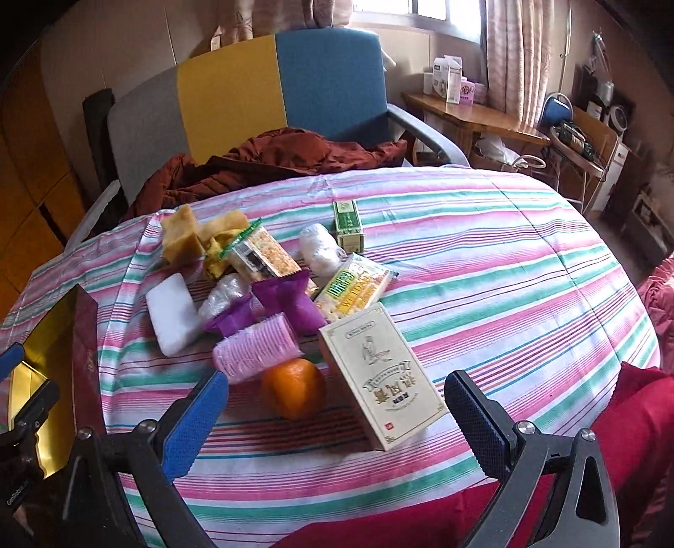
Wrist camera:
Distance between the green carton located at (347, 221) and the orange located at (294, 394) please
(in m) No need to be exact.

roughly 0.21 metres

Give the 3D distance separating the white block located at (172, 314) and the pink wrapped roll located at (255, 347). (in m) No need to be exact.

0.14 metres or so.

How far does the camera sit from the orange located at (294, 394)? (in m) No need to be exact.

That's 0.18 metres.

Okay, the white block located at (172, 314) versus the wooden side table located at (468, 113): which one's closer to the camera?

The white block is closer to the camera.

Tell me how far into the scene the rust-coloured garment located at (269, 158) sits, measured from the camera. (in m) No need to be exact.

It's 0.50 metres away.

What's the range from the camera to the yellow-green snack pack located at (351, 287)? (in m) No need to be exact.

0.26 metres or so.

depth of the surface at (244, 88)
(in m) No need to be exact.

Close to 0.64 metres.

